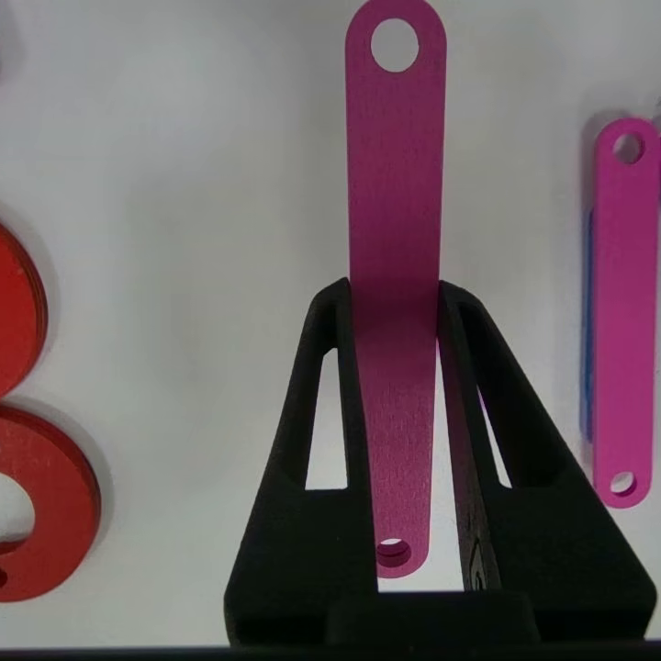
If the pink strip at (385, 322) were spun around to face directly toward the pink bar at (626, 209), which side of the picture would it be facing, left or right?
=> right
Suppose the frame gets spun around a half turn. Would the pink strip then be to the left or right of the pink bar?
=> right
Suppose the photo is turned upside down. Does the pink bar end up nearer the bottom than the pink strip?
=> yes
